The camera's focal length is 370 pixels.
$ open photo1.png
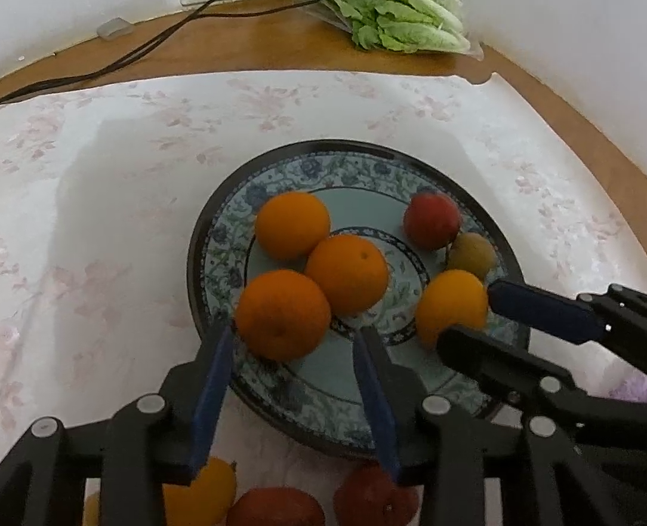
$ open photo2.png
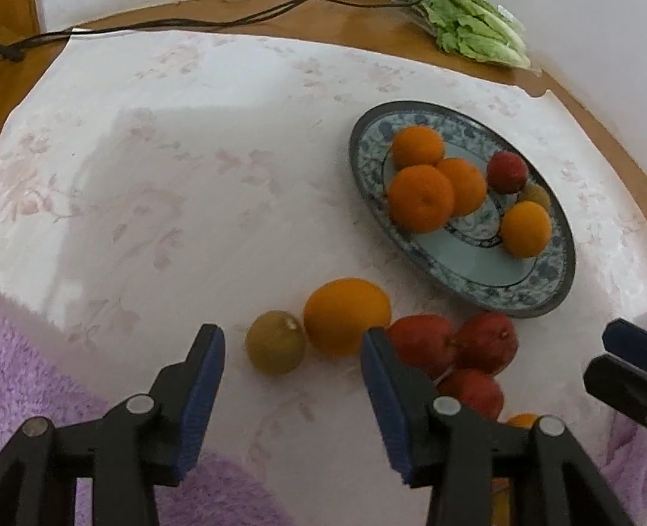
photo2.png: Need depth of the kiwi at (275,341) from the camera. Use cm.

13.1 centimeters

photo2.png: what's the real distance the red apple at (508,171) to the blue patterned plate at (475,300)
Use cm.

11.1 centimeters

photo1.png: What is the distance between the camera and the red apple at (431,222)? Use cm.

18.2 centimeters

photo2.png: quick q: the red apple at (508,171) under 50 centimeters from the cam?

Yes

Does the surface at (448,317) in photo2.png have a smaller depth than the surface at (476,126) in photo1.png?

Yes

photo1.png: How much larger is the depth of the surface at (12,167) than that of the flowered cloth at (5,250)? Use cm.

2.9 centimeters

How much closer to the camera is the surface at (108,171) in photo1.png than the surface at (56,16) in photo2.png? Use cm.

5.1 centimeters

